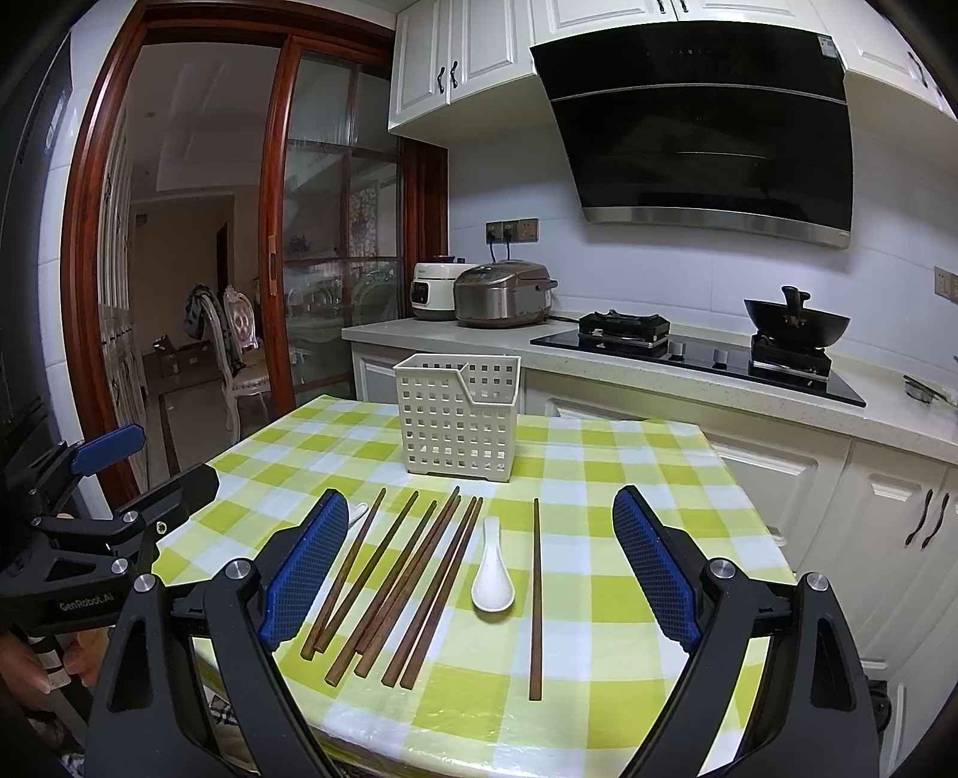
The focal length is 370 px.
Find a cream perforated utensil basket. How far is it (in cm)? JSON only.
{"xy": [457, 401], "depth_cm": 44.0}
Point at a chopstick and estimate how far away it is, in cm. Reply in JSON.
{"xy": [307, 649], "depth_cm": 21.2}
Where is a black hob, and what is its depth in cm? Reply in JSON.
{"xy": [719, 355], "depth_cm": 64.4}
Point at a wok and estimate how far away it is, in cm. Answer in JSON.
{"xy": [793, 325], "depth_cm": 57.2}
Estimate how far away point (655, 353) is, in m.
0.776
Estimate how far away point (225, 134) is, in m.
2.822
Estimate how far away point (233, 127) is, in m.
2.834
